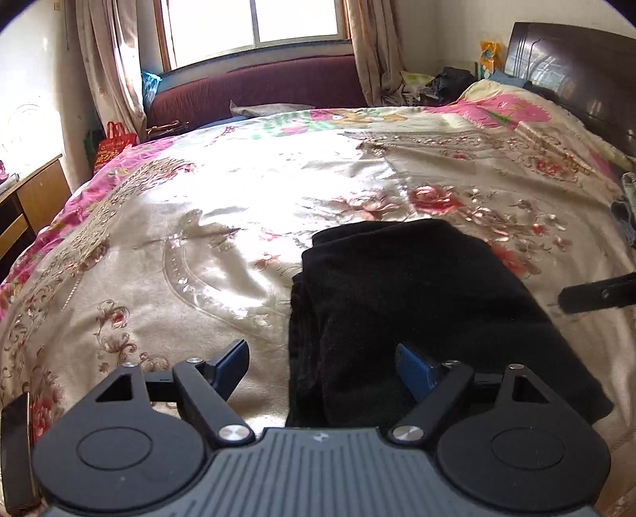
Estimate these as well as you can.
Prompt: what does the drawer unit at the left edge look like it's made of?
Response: wood

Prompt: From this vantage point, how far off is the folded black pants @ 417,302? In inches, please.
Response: 8.0 inches

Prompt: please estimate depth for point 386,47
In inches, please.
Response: 65.7 inches

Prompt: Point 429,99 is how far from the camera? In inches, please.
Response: 59.7 inches

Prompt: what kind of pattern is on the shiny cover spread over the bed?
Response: floral

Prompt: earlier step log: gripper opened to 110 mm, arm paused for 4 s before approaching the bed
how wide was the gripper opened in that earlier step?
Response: the gripper was opened to 110 mm.

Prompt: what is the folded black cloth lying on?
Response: the bedspread

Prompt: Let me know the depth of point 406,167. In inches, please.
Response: 21.6 inches

